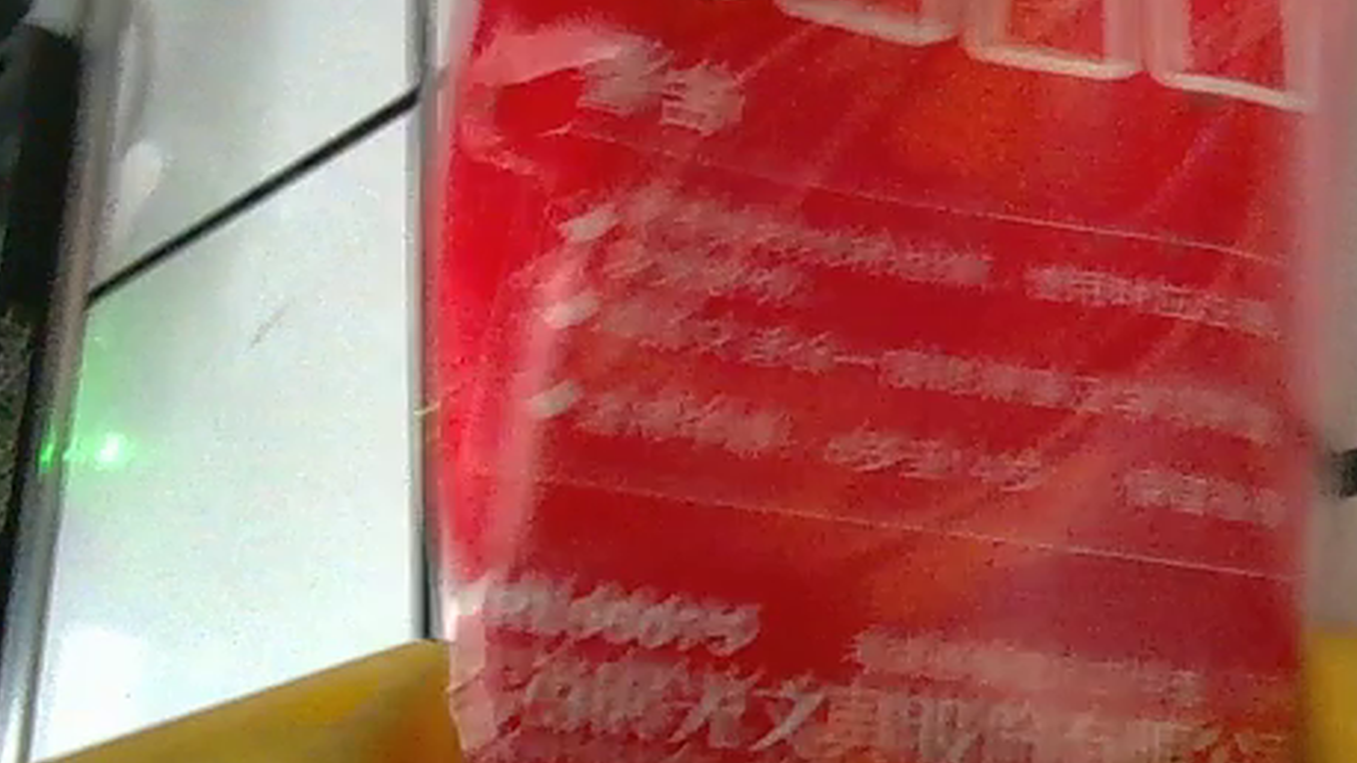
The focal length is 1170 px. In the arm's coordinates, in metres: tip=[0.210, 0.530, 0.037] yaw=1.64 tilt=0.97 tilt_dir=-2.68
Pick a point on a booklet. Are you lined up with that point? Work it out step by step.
Booklet: at (912, 380)
Going straight down, the gripper lands at: (876, 703)
Error right in the image: about 0.011 m
Error up in the image: about 0.021 m
Image right, in the arm's axes = (cos(yaw), sin(yaw)) = (cos(1.64), sin(1.64)) = (-0.069, 0.998)
Image up, in the arm's axes = (-sin(yaw), cos(yaw)) = (-0.998, -0.069)
Move = error right * image right + error up * image up = 0.011 * (-0.069, 0.998) + 0.021 * (-0.998, -0.069) = (-0.022, 0.010) m
Goal = tip + move = (0.210, 0.530) + (-0.022, 0.010) = (0.188, 0.540) m
Distance to move = sqrt((-0.022)^2 + 0.010^2) = 0.024 m
Lined up (within 0.02 m)? 0.024 >= 0.02, so no
